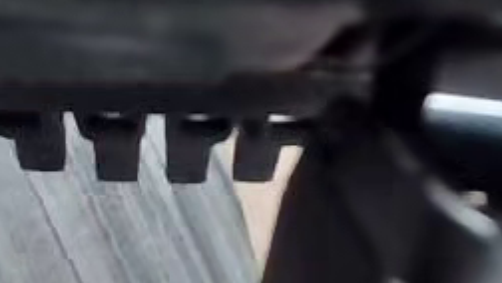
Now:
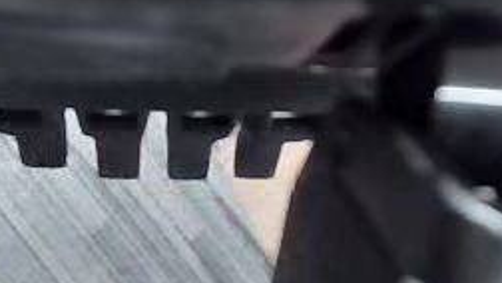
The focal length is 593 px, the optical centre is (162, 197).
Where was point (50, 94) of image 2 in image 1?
on the gripper
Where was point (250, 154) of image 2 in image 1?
on the gripper
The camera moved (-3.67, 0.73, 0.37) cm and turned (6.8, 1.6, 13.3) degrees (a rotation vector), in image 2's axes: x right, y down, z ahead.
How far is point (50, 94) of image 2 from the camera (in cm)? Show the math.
Match in image 1: it moves with the camera, so can't triangulate
Depth by eye: about 8.5 cm
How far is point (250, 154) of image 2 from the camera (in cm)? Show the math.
Match in image 1: it moves with the camera, so can't triangulate
Depth by eye: about 12.8 cm
